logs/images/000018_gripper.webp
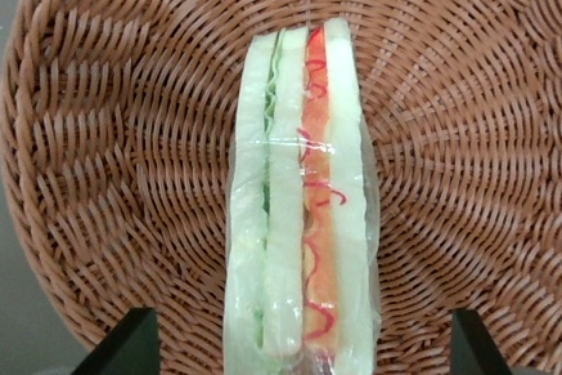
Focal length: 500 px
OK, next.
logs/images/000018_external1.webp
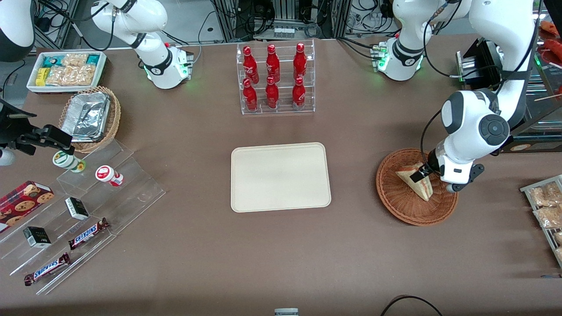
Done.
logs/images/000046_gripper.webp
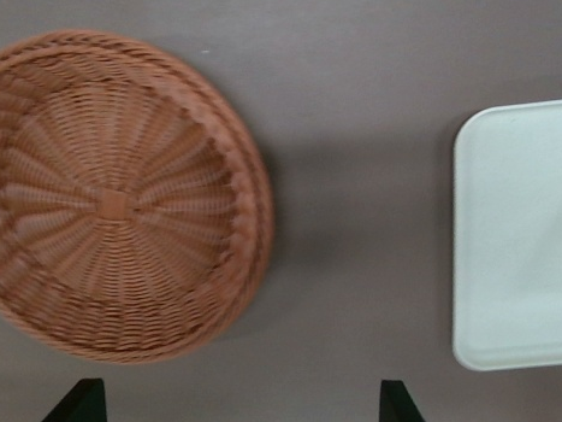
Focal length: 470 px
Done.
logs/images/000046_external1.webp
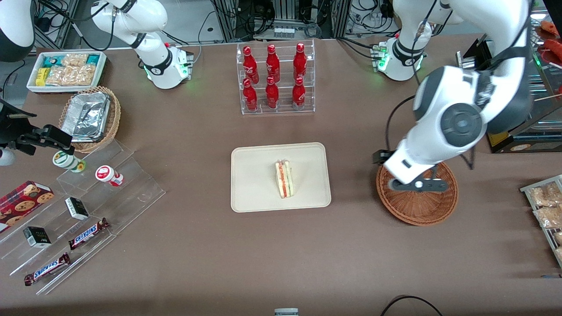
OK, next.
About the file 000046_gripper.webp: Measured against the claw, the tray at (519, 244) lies right.
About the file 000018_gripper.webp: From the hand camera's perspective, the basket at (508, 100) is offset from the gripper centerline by 2.6 inches up.
